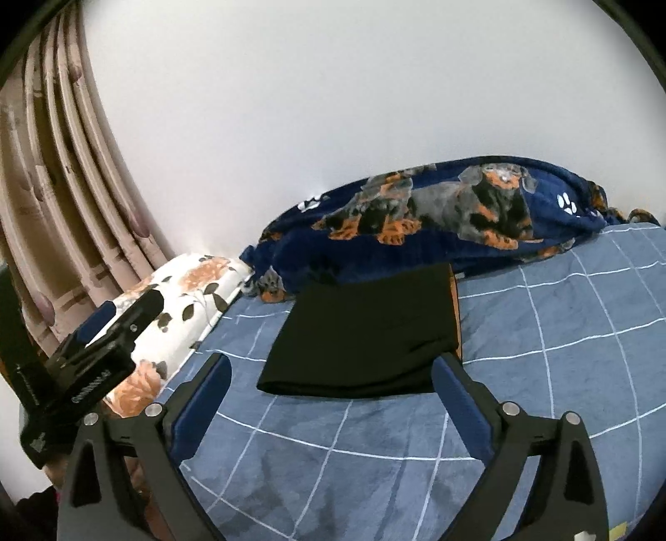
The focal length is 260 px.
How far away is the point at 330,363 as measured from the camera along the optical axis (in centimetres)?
33.7

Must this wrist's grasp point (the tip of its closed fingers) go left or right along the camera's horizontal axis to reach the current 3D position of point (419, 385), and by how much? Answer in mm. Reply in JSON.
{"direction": "right", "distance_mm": 102}

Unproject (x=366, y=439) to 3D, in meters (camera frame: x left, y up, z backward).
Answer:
(-0.040, -0.179, -0.253)

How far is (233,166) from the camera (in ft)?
2.09

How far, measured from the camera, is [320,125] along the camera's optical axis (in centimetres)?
50.1

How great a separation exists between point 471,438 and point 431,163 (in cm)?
51.7

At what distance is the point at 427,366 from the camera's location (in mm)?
266

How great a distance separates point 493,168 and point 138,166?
3.861 feet

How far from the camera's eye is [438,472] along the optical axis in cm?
18.6

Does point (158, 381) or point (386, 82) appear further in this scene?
point (158, 381)

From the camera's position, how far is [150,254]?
87.1cm

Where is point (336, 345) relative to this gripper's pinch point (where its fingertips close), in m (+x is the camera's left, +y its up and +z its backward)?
(-0.006, -0.052, -0.229)

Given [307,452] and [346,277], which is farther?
[346,277]

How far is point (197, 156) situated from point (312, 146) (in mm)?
397

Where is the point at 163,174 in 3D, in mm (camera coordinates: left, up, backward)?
(619, 401, -732)

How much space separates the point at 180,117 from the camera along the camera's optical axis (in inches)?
22.61

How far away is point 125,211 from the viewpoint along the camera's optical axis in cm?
76.4

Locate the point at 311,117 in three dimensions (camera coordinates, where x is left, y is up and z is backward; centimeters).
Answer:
(4.6, 37.8, -49.6)

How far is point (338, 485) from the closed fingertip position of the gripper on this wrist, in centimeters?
20.2

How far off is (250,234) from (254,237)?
0.055 feet

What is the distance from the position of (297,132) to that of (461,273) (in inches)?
18.59

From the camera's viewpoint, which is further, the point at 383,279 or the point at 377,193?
the point at 377,193

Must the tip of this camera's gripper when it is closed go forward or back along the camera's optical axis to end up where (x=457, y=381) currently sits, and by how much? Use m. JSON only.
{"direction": "back", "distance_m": 0.042}

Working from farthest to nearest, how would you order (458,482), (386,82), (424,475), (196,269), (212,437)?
(196,269) > (386,82) > (212,437) > (424,475) > (458,482)

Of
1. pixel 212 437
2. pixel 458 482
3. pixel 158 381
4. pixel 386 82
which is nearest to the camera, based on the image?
pixel 458 482

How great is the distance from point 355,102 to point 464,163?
0.26 metres

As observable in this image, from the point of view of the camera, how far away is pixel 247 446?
0.975ft
